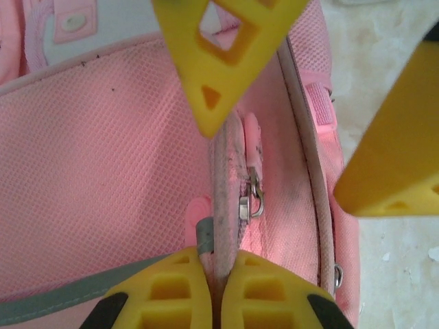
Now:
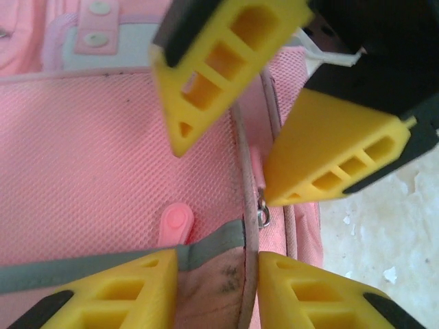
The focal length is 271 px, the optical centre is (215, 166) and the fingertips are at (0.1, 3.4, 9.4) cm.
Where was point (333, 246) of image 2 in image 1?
[371, 227]
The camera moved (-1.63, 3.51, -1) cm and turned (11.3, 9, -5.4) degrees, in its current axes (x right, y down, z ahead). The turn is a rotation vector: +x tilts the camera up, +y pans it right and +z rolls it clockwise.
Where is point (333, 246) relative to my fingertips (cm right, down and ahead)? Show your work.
In image 1: (371, 227)
Lens distortion: small
With the camera's turn undone = (371, 227) rotated by (-11.3, -9, 5.4) degrees = (318, 292)
Parallax in y = 292 - 246 = 46 px
Pixels from centre = 292 - 166 = 126 px
Depth = (focal length * move down - pixels from centre * move ahead) / parallax = (271 * 3.51 - 126 * (-1)) / 46 = (951.21 - (-126)) / 46 = 1077.21 / 46 = 23.4 cm
Right of the camera ~ 10.4 cm
Down from the camera ~ 7.0 cm
Offset = (right, down, depth) - fingertips = (10.4, 7.0, 23.4) - (0.1, 3.4, 9.4) = (10.3, 3.6, 14.0) cm
Is that point where the fingertips would close? no
